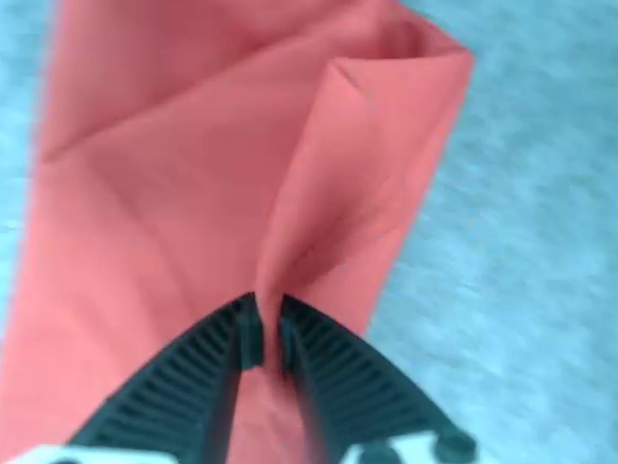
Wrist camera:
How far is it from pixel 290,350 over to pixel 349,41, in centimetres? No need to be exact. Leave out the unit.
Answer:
10
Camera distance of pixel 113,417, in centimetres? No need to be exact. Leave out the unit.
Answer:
8
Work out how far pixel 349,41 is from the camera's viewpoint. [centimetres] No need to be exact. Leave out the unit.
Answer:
15
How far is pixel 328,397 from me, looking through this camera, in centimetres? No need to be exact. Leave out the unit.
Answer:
9
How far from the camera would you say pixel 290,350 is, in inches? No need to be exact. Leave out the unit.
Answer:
5
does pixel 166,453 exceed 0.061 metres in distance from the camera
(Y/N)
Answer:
Y
